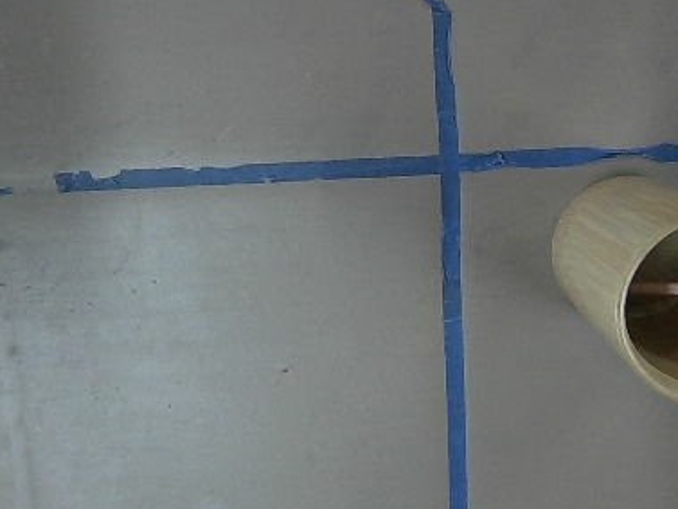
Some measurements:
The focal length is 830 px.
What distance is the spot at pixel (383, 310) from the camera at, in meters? 0.451 m
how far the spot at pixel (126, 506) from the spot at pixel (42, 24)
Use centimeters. 26.8 cm
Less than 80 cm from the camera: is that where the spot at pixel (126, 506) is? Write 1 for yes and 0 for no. 1
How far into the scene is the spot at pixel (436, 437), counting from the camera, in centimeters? 46.3 cm
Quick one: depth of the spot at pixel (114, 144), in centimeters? 44.1 cm
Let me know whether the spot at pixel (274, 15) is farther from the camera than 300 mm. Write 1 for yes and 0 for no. 1
